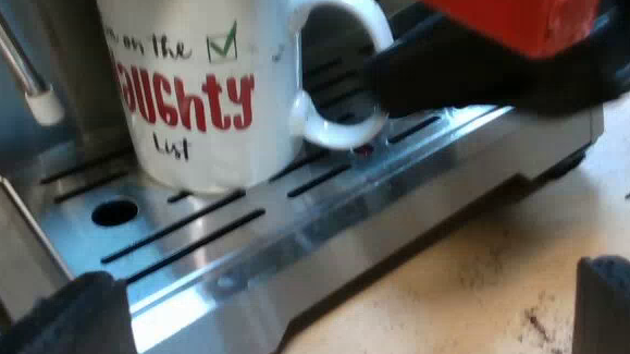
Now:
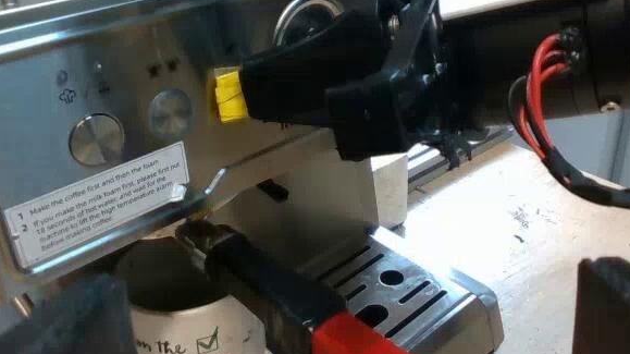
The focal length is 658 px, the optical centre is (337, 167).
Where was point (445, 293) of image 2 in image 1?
hidden
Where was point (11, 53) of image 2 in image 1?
out of view
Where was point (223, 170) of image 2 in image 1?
out of view
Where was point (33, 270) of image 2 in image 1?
out of view
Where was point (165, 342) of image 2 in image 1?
[163, 37]
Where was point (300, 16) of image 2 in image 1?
out of view
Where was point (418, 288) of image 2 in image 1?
hidden
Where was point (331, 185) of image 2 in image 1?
out of view
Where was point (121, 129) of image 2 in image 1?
out of view
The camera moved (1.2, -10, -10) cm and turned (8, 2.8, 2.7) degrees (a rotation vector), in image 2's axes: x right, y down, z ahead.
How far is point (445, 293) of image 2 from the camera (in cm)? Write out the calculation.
In image 1: hidden, so can't triangulate
Depth ≈ 48.3 cm
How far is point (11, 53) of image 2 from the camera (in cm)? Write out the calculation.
In image 1: out of view, so can't triangulate
Depth ≈ 20.3 cm
